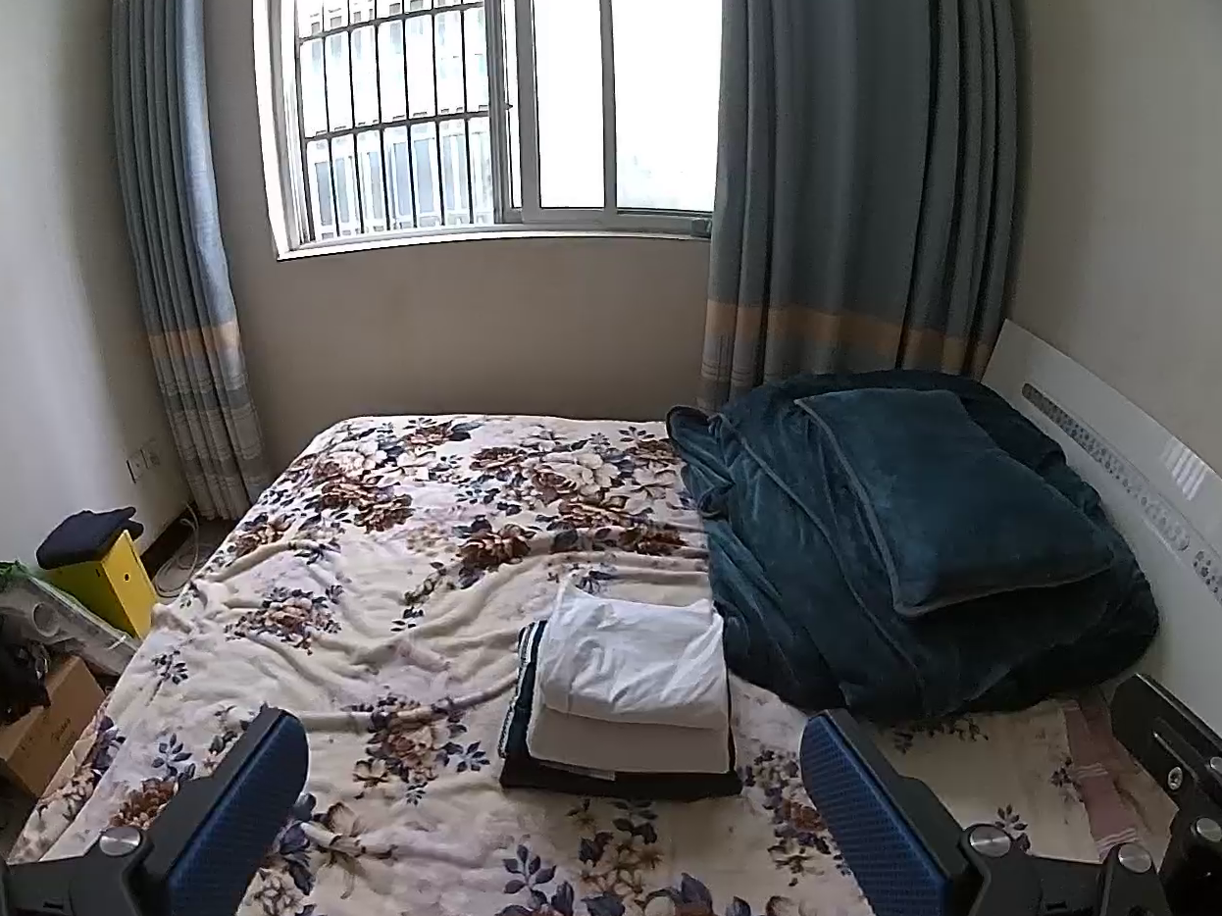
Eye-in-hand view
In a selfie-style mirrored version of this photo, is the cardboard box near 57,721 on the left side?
no
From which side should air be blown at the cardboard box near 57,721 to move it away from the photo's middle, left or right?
right
